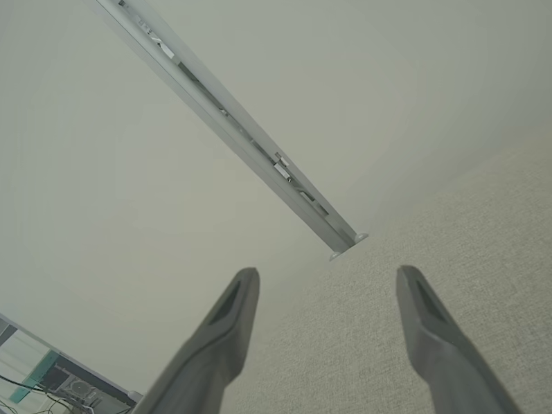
Operator: depth from camera for the desk at (x=84, y=257)
A: 97 centimetres B: 150 centimetres C: 40 centimetres D: 63 centimetres
Robot: A: 97 centimetres
Operator: Tell me how far into the scene the spot at pixel (x=208, y=42) sits, measured from the camera.
A: 67 centimetres B: 31 centimetres
Robot: A: 67 centimetres
Operator: Work out how far the desk at (x=84, y=257) is from the spot at pixel (x=350, y=196).
A: 37 centimetres B: 72 centimetres
Robot: B: 72 centimetres
Operator: how far away is the spot at pixel (x=109, y=376) from the spot at pixel (x=208, y=42)
A: 114 centimetres B: 57 centimetres
Robot: A: 114 centimetres
Operator: For my depth test, please say which of the spot at pixel (x=350, y=196) and the spot at pixel (x=16, y=266) is the farther object.
A: the spot at pixel (x=350, y=196) B: the spot at pixel (x=16, y=266)
Robot: B: the spot at pixel (x=16, y=266)
Operator: Depth check: is the spot at pixel (x=197, y=264) in front of the spot at pixel (x=46, y=389) from the camera's point of view?
A: No B: Yes
Robot: B: Yes
